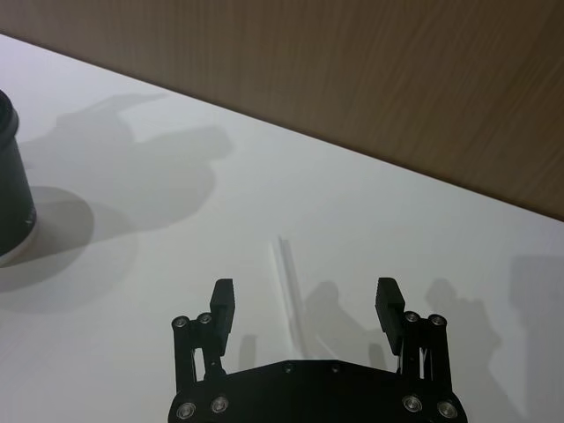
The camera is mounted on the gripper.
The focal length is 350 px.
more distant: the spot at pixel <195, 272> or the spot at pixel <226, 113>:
the spot at pixel <226, 113>
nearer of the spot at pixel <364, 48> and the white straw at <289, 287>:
the white straw at <289, 287>
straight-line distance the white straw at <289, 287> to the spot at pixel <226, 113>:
23 centimetres
